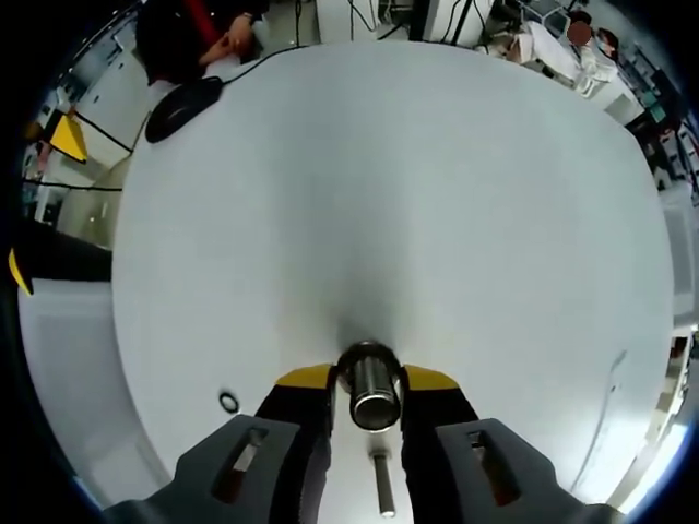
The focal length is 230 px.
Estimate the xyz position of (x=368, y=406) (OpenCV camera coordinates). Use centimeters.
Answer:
(0.4, 5.1, 7.4)

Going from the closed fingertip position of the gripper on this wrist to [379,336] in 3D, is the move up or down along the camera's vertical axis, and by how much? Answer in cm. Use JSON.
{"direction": "up", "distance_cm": 1.8}

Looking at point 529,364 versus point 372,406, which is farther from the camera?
point 529,364

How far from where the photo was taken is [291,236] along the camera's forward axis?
148 mm

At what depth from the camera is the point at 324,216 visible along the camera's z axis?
149mm

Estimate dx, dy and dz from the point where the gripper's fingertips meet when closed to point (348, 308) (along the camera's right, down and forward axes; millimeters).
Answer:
(-10, -36, 17)

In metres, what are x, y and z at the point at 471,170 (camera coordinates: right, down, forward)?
(0.088, -0.075, 0.154)

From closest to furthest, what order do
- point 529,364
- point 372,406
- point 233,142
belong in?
point 372,406, point 529,364, point 233,142

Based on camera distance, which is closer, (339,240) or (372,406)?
(372,406)

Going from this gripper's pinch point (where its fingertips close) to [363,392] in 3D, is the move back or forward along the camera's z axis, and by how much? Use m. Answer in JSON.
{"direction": "back", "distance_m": 0.047}

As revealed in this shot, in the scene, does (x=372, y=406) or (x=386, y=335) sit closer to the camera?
(x=372, y=406)

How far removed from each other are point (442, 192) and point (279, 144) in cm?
13.0

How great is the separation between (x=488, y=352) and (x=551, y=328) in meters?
0.069

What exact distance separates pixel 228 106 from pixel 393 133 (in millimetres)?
168

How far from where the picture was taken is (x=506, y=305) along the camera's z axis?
0.465 ft

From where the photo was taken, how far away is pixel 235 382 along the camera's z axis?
0.135 m

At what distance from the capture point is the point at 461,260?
0.477ft

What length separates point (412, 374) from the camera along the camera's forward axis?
0.310ft

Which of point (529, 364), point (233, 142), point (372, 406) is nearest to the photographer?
point (372, 406)

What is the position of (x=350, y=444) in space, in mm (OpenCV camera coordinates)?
(-6, 127, 130)

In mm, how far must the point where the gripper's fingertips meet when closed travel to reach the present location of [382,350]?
18

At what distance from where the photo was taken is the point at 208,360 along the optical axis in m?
0.137

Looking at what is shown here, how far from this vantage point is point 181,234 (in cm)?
14.9

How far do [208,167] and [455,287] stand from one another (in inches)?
8.57

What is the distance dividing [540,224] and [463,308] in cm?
10.5

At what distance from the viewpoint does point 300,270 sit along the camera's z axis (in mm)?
145

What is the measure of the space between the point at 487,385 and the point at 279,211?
0.195 m
